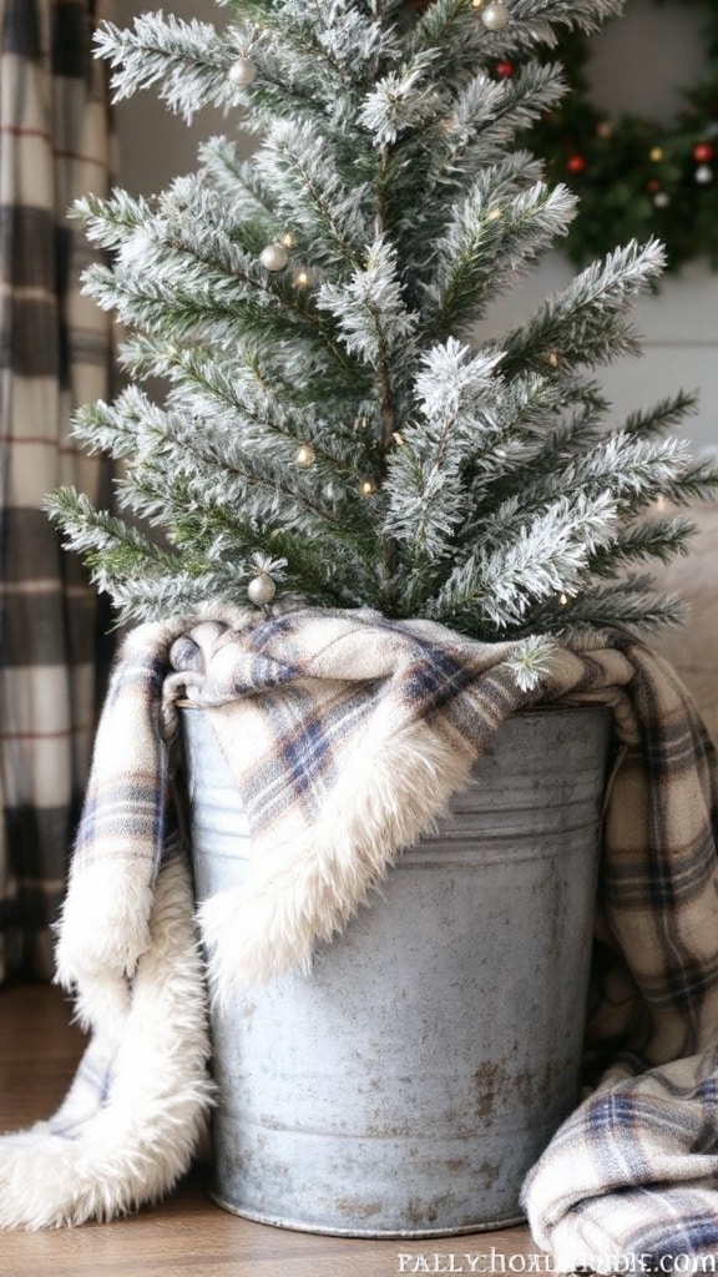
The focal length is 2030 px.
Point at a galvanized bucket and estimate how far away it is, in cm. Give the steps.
Position in the image: (416, 1003)
Endpoints: (302, 1228), (566, 711)
Apparent size = √((566 - 302)² + (1228 - 711)²) = 581 px
True size ≈ 38.0 cm
Depth = focal length × true size / apparent size = 2030 × 38.0 / 581 = 132.8 cm
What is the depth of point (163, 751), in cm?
137.7
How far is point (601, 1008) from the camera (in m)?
1.56
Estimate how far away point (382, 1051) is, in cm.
131.1
